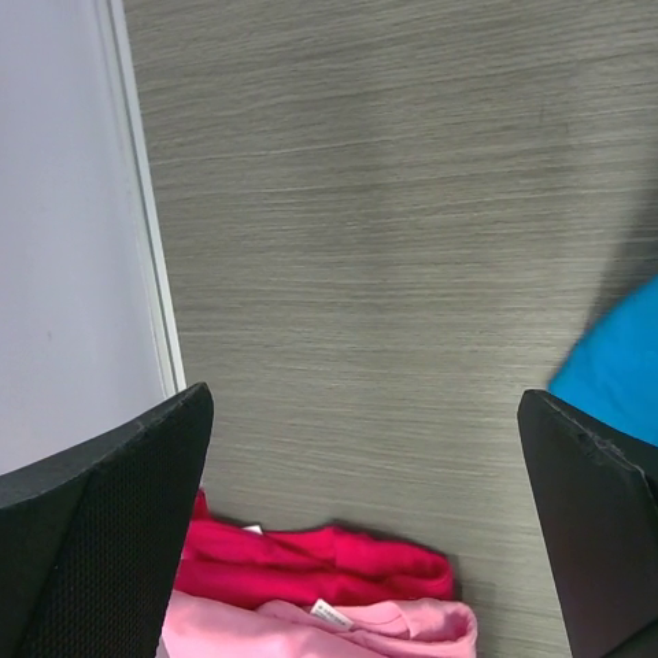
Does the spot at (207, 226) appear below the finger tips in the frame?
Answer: no
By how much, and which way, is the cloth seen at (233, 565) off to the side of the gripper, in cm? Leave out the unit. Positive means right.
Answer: -11.3
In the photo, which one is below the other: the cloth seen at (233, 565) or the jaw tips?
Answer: the cloth seen at (233, 565)
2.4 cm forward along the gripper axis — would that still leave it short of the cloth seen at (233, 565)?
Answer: yes
